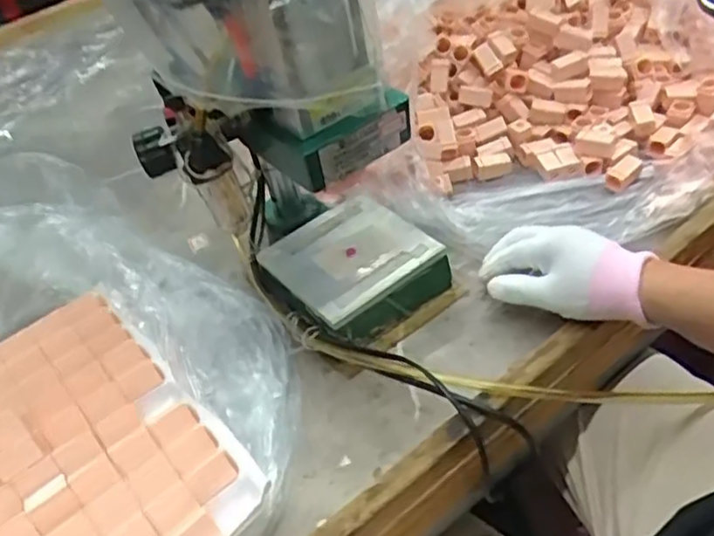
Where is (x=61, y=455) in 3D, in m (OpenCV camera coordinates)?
(-0.209, 0.133, 0.485)

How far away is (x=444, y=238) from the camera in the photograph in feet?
1.96

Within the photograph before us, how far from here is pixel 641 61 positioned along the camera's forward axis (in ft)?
2.38

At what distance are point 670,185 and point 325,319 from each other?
1.073 ft

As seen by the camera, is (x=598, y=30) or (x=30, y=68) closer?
(x=598, y=30)

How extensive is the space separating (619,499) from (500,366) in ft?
0.48

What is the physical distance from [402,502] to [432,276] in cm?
19.8

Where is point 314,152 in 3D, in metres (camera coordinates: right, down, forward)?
(-0.028, -0.077, 0.454)

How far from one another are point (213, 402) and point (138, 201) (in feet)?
1.04

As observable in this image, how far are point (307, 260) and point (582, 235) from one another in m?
0.23

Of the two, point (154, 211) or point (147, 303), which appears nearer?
point (147, 303)

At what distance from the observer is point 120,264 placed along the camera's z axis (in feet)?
2.00

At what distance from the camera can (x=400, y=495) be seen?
0.45 m

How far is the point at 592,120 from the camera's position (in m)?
0.70

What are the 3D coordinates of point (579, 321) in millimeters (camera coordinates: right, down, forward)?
(169, 41, 519)

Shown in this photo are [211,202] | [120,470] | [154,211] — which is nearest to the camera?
[120,470]

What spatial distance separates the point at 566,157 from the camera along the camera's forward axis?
0.68 m

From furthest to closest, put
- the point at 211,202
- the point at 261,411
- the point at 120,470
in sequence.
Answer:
the point at 211,202 > the point at 261,411 > the point at 120,470

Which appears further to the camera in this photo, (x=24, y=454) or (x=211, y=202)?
(x=211, y=202)

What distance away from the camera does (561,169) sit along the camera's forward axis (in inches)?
26.53

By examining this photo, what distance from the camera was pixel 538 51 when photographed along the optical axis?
29.33 inches

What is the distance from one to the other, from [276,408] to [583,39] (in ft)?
1.71

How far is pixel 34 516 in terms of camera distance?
456 millimetres
